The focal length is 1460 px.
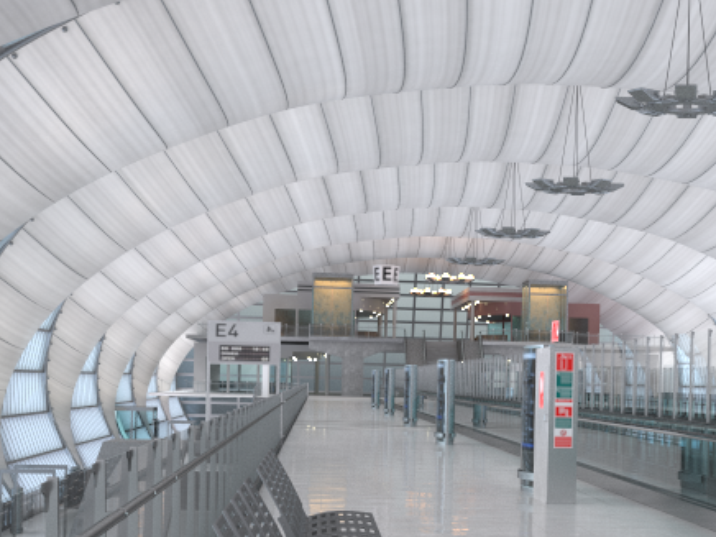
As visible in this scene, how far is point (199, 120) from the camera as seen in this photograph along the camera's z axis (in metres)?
48.0

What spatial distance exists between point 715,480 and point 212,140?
49429 mm

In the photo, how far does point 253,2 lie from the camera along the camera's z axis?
141 ft

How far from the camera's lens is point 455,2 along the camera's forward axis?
44041 mm

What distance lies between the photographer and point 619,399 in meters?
26.0

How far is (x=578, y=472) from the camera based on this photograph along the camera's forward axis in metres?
20.9

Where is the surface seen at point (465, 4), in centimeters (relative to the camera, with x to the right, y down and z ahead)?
(326, -789, 4415)

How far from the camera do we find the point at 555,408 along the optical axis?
54.6 ft

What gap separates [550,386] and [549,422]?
0.42 meters

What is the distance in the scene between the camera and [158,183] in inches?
2488

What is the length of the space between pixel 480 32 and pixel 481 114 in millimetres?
17498

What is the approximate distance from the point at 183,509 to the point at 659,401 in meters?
15.0

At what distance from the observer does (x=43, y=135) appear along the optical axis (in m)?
45.1

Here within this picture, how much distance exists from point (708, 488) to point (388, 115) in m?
49.2

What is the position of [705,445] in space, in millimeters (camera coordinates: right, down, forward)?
(3514, 1792, 14423)

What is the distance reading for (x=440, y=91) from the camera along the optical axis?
61366 mm

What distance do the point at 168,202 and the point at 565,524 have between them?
5193 centimetres

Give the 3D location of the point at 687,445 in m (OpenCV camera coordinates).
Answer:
(3.49, 1.88, 15.15)
